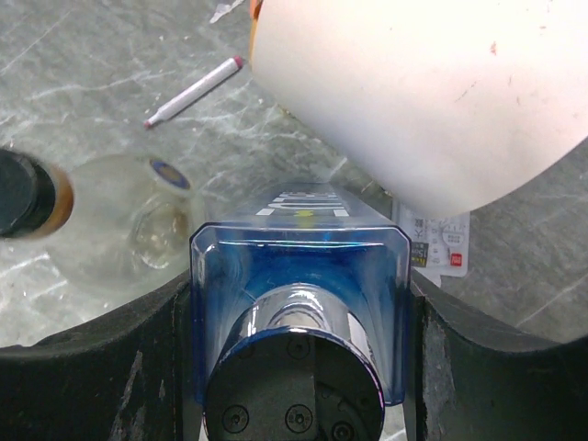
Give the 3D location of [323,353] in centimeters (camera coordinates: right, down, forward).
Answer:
(0.7, 2.9, 8.6)

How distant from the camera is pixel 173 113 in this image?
1.262ft

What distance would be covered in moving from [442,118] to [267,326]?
6.10 inches

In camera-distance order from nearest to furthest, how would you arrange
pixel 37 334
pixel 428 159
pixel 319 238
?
pixel 319 238
pixel 428 159
pixel 37 334

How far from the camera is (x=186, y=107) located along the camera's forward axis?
1.281ft

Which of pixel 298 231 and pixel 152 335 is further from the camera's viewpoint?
pixel 298 231

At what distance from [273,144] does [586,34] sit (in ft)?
0.900

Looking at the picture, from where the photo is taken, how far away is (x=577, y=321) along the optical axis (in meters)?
0.402

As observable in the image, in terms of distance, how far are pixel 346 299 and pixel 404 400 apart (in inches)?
1.51

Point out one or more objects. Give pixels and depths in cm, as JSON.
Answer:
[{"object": "blue square bottle", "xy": [299, 266], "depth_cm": 10.9}, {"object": "small card", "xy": [434, 246], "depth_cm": 39.3}]

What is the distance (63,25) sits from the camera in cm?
38.8

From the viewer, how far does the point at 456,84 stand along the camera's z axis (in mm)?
184

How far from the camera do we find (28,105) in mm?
379

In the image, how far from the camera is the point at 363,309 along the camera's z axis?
4.31 inches

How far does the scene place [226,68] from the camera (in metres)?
0.388

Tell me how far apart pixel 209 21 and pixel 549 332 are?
1.551 feet

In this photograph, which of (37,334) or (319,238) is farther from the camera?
(37,334)

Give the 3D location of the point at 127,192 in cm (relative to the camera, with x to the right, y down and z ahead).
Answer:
(-8.9, -1.5, 22.1)
